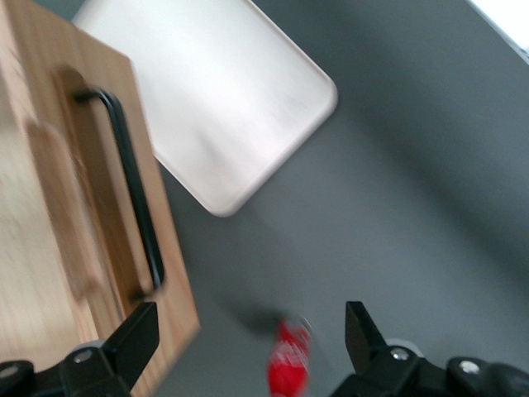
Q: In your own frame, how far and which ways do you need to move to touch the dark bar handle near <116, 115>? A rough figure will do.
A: left by 10 cm; up by 10 cm; forward by 9 cm
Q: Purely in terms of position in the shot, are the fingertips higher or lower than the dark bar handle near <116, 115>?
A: lower
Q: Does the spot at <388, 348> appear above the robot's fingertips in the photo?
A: no
